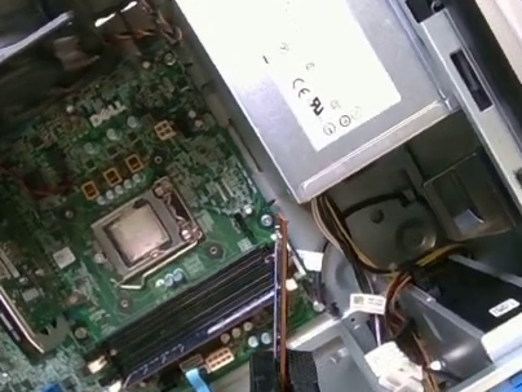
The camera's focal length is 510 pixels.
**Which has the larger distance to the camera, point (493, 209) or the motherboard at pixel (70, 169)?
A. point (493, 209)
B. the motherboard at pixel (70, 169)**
B.

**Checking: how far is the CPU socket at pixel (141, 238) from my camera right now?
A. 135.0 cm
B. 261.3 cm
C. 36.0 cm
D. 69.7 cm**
C.

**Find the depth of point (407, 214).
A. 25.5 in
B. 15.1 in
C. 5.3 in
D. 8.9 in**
B.

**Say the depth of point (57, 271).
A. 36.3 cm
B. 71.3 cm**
A.

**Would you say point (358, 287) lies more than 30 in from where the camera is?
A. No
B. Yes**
A.

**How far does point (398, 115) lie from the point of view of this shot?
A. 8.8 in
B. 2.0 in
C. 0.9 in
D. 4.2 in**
A.

